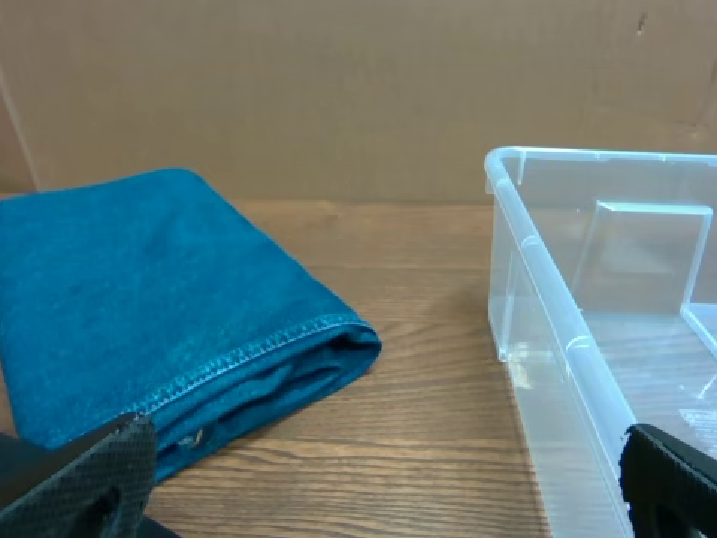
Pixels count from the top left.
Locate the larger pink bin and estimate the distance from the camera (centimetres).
Not found.

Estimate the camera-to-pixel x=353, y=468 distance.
28.2 cm.

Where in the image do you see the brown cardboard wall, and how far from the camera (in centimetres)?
x=354, y=90, 56.3 cm

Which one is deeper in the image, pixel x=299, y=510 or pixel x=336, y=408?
Pixel x=336, y=408.

